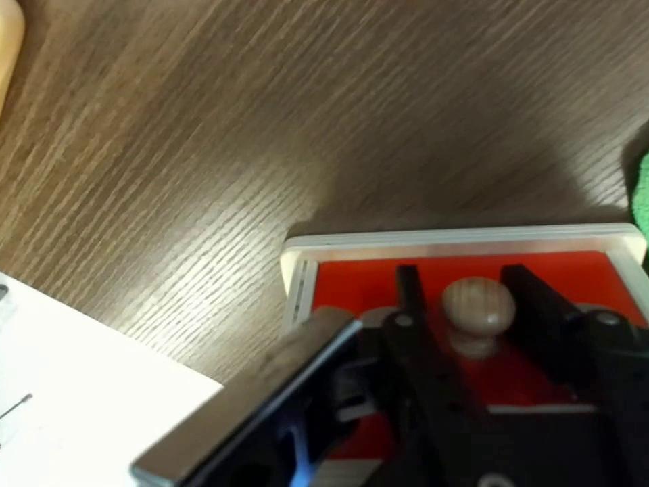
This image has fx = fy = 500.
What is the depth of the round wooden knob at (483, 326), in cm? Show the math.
Actual size: about 2.6 cm
Edge pixels: (473, 277), (489, 356)
Size in the image = sqrt((489 - 473)^2 + (356 - 277)^2) = 81 px
Distance from the camera = focal length * actual size / size in the image = 500 * 2.6 / 81 = 16.0 cm
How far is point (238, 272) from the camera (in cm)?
23.1
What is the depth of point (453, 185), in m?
0.202
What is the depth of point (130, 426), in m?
1.449
